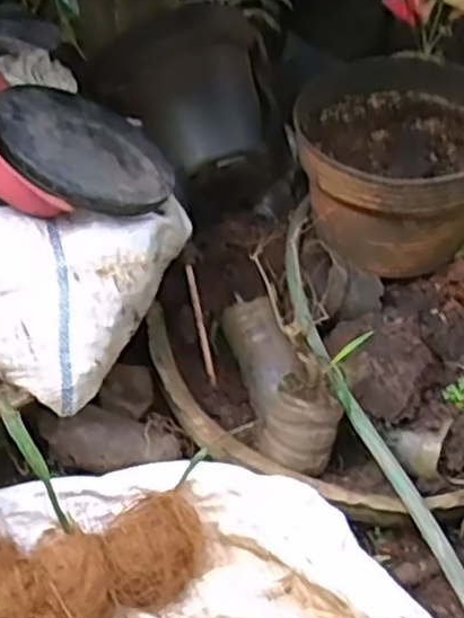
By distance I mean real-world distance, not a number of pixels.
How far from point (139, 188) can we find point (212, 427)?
0.28 metres

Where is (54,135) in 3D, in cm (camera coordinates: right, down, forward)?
(-18.4, -17.9, 82.9)

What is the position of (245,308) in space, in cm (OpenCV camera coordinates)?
(1.9, 0.0, 107.8)

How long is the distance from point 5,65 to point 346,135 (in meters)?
0.47

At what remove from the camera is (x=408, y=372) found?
91.5cm

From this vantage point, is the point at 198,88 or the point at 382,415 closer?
the point at 382,415

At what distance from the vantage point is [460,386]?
3.198 ft

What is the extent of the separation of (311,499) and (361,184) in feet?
1.29

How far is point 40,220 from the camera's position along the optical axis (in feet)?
2.61

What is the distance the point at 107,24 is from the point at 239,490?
705 millimetres

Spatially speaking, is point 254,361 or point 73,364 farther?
point 254,361

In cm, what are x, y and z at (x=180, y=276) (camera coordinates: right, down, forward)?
(-6.9, -4.1, 103.5)

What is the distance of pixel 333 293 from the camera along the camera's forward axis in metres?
1.03

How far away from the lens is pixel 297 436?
86.5 centimetres

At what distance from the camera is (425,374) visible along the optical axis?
0.93 metres

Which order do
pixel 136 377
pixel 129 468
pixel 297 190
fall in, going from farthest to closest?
pixel 297 190 → pixel 136 377 → pixel 129 468

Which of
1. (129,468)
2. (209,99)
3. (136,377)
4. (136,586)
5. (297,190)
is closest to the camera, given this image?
(136,586)

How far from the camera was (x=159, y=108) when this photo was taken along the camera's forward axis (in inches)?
41.98

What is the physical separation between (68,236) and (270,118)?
415mm

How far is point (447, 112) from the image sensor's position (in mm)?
1124

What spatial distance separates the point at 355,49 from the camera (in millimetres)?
1765

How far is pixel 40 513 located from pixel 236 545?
22.3 cm

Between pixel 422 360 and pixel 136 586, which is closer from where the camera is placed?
pixel 136 586
